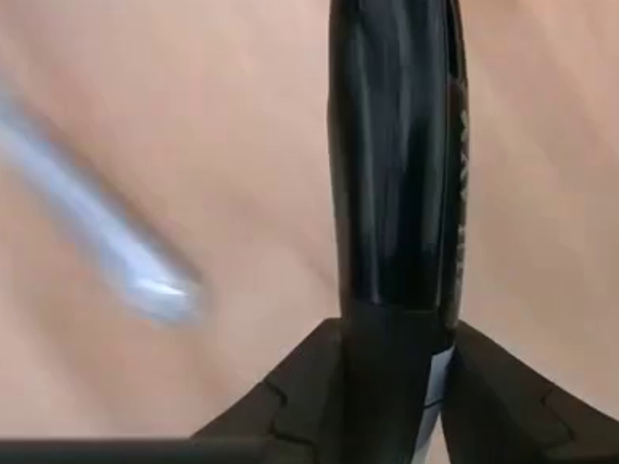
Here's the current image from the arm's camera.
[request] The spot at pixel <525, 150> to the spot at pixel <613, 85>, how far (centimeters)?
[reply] Approximately 2.7 centimetres.
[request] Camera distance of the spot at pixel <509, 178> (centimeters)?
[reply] Approximately 13.7 centimetres.
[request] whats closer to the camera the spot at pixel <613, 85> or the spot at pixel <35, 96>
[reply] The spot at pixel <613, 85>.
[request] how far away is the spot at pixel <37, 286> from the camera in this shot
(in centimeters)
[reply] Approximately 17.4 centimetres.
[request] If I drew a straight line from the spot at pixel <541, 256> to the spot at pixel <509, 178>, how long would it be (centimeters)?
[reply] Approximately 2.3 centimetres.
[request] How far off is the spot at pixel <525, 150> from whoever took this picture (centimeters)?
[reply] Approximately 13.5 centimetres.
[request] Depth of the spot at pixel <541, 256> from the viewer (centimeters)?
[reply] Approximately 13.7 centimetres.
